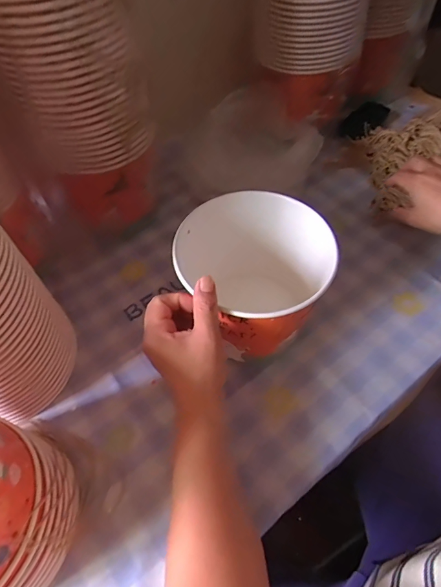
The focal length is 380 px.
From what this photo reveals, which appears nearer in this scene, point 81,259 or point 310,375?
point 310,375

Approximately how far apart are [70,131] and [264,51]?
0.429 metres

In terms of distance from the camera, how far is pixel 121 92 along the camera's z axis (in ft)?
1.341

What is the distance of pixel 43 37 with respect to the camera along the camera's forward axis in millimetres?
350

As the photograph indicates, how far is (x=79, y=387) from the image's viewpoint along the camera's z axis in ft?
1.458

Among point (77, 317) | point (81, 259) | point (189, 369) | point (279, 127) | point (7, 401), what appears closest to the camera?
point (189, 369)

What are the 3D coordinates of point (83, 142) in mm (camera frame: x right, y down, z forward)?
(-158, -173, 435)

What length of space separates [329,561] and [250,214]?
2.468ft

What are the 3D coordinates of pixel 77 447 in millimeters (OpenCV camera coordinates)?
(-153, 164, 403)

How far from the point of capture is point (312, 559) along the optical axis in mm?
784

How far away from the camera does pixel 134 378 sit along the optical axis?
0.448 m

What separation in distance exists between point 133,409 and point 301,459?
188 mm

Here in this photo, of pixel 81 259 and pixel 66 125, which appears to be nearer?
pixel 66 125

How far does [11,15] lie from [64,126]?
104 millimetres

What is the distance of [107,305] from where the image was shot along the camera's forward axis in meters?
0.513

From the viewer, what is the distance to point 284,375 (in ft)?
1.449

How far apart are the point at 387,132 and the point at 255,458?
55.8cm

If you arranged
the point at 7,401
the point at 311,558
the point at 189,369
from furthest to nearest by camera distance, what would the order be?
the point at 311,558 > the point at 7,401 > the point at 189,369

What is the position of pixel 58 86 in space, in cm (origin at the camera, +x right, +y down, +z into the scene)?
(-16.4, -21.0, 38.5)

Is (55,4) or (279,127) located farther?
(279,127)

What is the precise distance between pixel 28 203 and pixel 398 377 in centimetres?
49.5

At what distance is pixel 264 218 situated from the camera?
0.452 m

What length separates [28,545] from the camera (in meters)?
0.282
